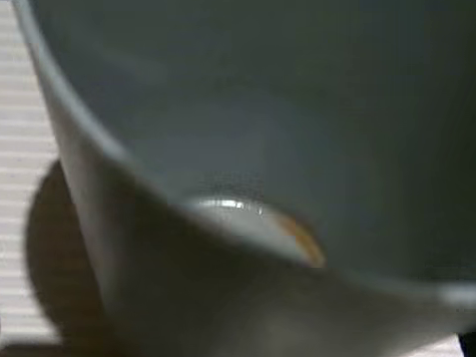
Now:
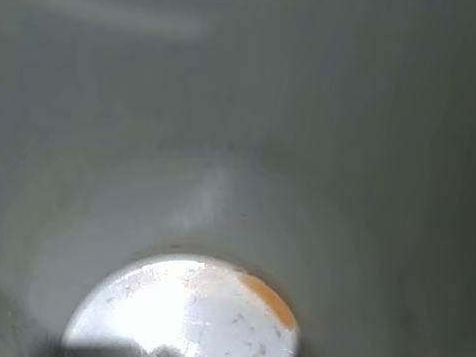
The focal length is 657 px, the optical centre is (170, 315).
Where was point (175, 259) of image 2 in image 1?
[218, 199]
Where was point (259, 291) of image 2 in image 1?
[291, 230]
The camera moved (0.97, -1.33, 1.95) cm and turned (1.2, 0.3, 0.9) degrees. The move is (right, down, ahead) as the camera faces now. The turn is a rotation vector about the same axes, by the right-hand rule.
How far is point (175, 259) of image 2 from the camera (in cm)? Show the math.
In image 1: (218, 199)
Lens distortion: small
Corrected for the turn = (218, 199) rotated by (-1.2, -0.3, -0.9) degrees = (213, 212)
Disparity in y = 212 - 259 = -47 px
Pixels from centre = 212 - 315 = -103 px
Depth = (focal length × move down - pixels from centre × move ahead) / disparity = (657 × (-1.33) - (-103) × 1.95) / (-47) = (-873.81 - (-200.85)) / (-47) = -672.96 / (-47) = 14.3 cm
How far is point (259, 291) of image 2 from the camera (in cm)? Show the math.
In image 1: (291, 230)
Lens distortion: small
Corrected for the turn = (291, 230) rotated by (-1.2, -0.3, -0.9) degrees = (286, 242)
Disparity in y = 242 - 291 = -49 px
Pixels from centre = 242 - 315 = -73 px
Depth = (focal length × move down - pixels from centre × move ahead) / disparity = (657 × (-1.33) - (-73) × 1.95) / (-49) = (-873.81 - (-142.35)) / (-49) = -731.46 / (-49) = 14.9 cm
